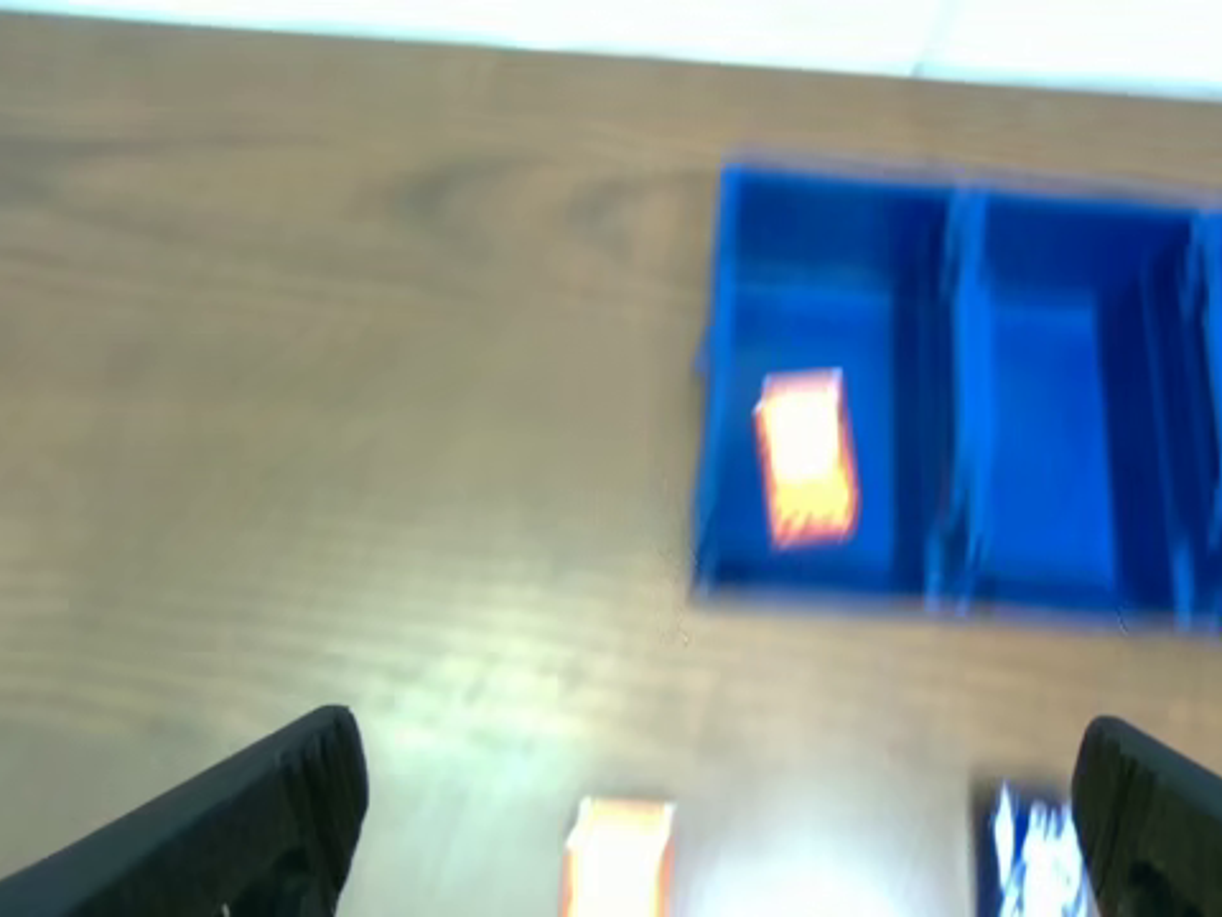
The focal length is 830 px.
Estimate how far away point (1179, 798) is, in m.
0.07
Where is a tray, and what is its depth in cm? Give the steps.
Pixel: (1078, 592)
Endpoints: (1101, 624), (1127, 197)
Apparent size = sqrt((1127 - 1101)**2 + (624 - 197)**2) = 428 px
Physical size ~ 17.2 cm
Depth = focal length * physical size / apparent size = 830 * 17.2 / 428 = 33.4 cm
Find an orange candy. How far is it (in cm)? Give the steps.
Pixel: (798, 459)
Endpoints: (763, 463), (851, 453)
Apparent size = sqrt((851 - 763)**2 + (463 - 453)**2) = 89 px
Physical size ~ 3.7 cm
Depth = focal length * physical size / apparent size = 830 * 3.7 / 89 = 34.5 cm
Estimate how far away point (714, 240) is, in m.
0.40
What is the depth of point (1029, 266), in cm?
36.8
